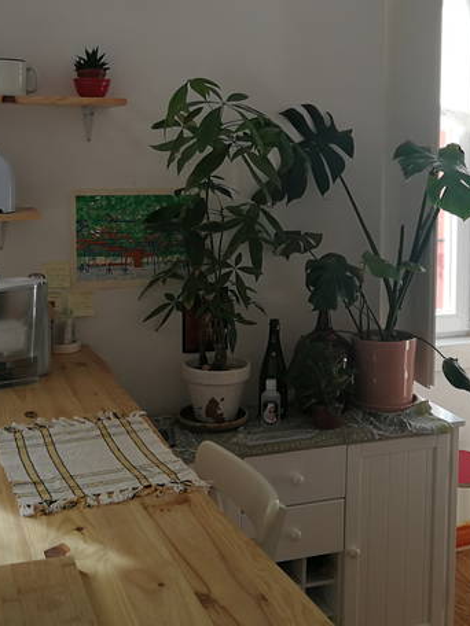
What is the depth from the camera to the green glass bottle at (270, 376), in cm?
243.4
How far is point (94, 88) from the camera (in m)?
2.218
